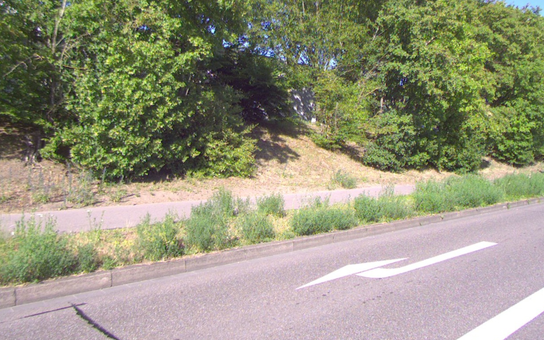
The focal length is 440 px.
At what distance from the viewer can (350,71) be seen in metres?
22.8

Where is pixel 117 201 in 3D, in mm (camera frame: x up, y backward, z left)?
(-659, -9400, 3393)

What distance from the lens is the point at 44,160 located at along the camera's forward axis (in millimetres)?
10196

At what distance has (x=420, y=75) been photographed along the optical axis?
51.8ft

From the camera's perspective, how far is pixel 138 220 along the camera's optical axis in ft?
25.0

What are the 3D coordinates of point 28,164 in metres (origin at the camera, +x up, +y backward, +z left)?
(0.11, -9.80, 5.64)

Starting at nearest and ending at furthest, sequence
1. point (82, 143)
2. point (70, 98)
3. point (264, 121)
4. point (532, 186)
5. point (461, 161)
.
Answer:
point (70, 98)
point (82, 143)
point (532, 186)
point (264, 121)
point (461, 161)

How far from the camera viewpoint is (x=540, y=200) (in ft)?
50.0

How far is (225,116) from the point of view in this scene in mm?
13121

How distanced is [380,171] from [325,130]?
296 centimetres

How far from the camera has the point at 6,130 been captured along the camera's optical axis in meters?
10.9

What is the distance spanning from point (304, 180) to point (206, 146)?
143 inches

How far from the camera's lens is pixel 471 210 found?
37.9ft

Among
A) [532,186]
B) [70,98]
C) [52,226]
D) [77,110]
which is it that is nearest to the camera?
[52,226]

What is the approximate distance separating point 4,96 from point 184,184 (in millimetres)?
4602

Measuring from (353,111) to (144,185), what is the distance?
13354 mm

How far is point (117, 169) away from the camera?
10.1m

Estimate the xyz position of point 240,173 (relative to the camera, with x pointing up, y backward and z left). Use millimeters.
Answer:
(-98, -13233, 957)

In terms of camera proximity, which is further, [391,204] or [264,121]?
[264,121]

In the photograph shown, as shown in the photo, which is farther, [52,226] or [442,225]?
[442,225]

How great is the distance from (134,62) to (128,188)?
9.28ft

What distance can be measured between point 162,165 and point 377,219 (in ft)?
20.4

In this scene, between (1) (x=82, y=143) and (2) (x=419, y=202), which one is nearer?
(2) (x=419, y=202)
